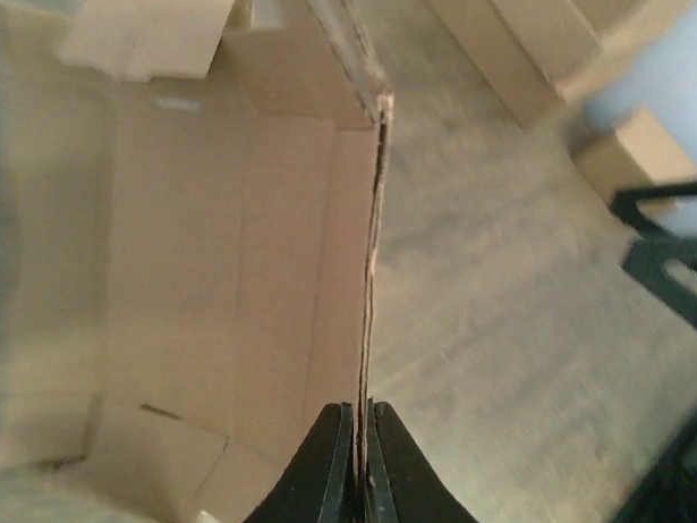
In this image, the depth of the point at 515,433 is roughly 15.0 inches.
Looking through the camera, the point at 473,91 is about 20.9 inches away.
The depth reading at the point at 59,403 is 8.5 inches.
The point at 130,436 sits 8.9 inches from the camera.
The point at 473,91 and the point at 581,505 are 17.6 inches apart.
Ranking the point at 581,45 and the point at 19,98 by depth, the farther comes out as the point at 581,45.
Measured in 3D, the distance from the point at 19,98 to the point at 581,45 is 19.0 inches.
